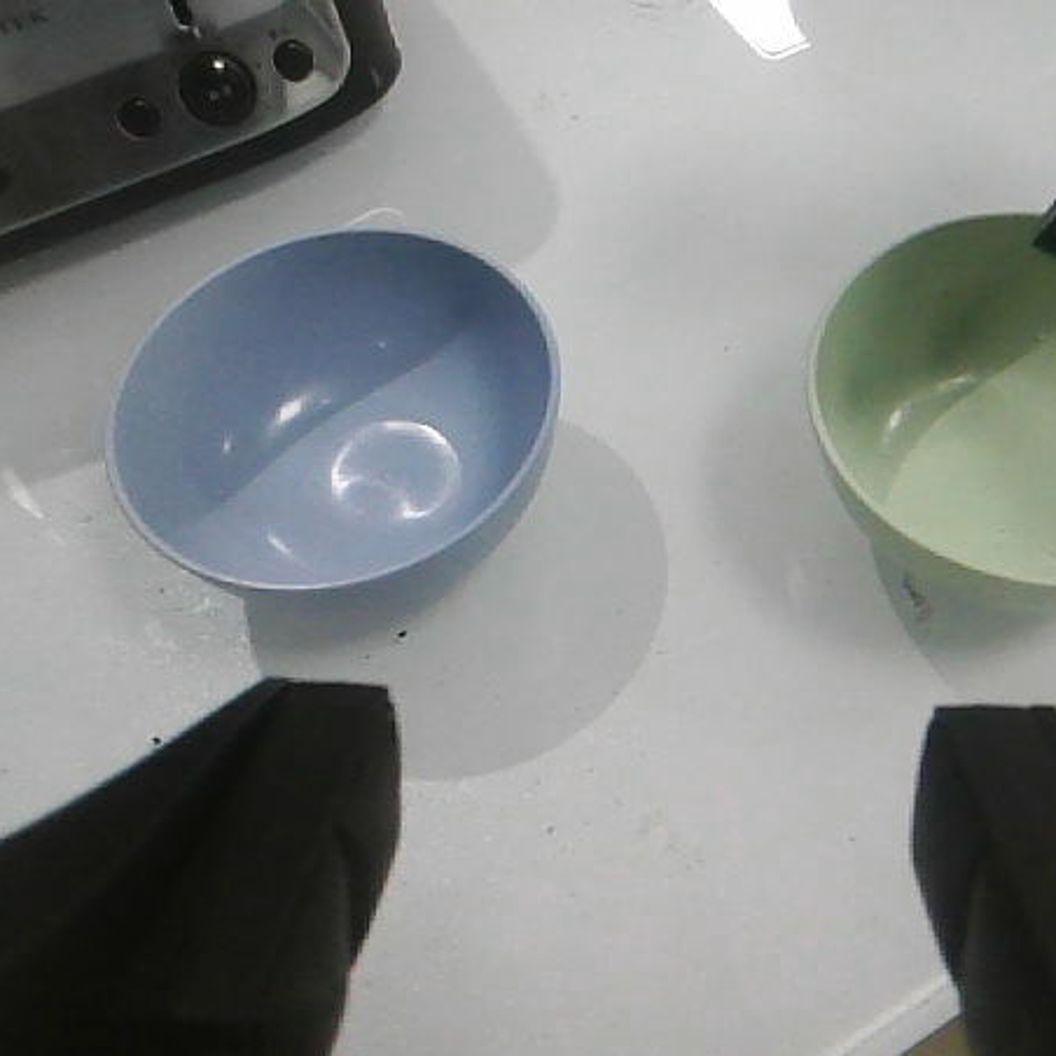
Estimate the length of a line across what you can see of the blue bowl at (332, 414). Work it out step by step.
Actual span: about 13.5 cm
Edge pixels: (111, 472), (554, 349)
Apparent span = sqrt((554 - 111)^2 + (472 - 349)^2) = 460 px
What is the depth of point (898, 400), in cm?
38.9
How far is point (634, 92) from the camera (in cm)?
50.0
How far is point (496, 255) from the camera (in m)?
0.45
